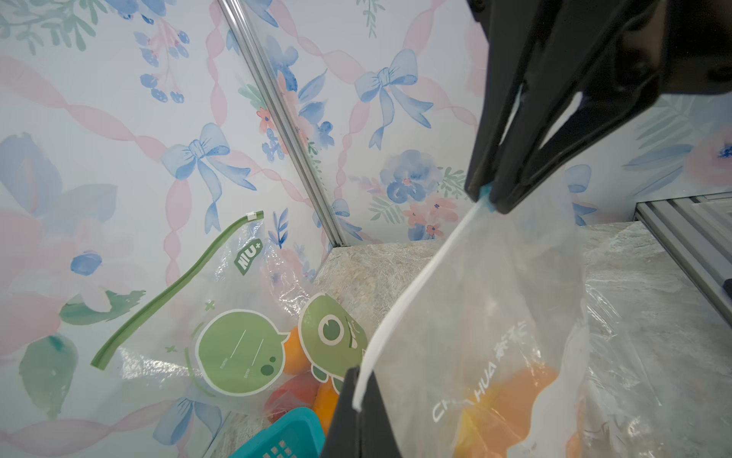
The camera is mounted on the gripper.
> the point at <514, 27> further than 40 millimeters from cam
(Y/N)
Y.
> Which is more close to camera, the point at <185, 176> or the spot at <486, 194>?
spot at <486, 194>
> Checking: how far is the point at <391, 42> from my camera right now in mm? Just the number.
510
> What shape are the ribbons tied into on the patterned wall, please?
Bows with trailing tails
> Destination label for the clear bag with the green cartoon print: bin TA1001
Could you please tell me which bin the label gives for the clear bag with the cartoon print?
The label gives bin TA1001 for that bag.
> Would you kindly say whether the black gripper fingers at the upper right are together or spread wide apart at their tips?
The tips of the black gripper fingers are close together.
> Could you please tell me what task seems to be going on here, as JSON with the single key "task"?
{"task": "handling a translucent plastic bag by gripping its top edge"}
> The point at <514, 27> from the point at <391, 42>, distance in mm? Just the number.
506
